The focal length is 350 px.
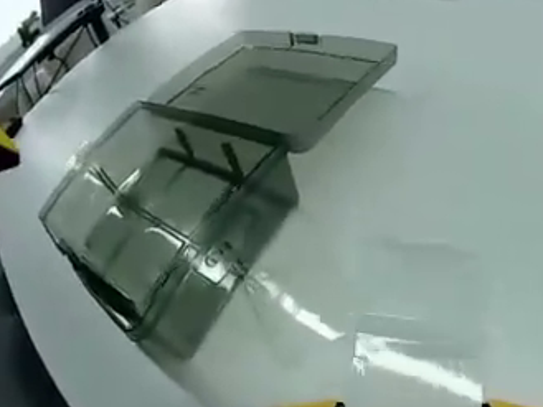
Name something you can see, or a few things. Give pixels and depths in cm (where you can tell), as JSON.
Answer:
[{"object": "faint clear sheet", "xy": [415, 290]}, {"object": "dual guide fixture", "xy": [167, 219], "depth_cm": 23.0}]

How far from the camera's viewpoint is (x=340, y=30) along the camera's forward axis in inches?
13.91

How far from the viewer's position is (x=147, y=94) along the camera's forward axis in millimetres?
383

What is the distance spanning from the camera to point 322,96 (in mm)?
228

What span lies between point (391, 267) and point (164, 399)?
13.7 cm

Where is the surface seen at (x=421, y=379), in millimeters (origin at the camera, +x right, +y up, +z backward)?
(58, -74, -120)

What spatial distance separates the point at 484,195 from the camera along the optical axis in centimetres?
16.7

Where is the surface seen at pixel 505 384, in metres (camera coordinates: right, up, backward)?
(0.092, -0.076, -0.105)

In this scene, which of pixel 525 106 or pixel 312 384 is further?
pixel 525 106

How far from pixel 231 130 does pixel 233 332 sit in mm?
111

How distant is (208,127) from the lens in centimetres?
21.9

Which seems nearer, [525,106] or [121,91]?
[525,106]

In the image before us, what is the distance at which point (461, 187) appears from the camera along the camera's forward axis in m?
0.175

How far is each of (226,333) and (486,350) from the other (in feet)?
0.405

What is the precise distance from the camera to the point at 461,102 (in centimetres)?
22.2

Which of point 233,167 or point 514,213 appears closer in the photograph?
point 514,213

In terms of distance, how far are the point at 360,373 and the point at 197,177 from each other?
0.171m

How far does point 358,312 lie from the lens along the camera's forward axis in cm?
15.0
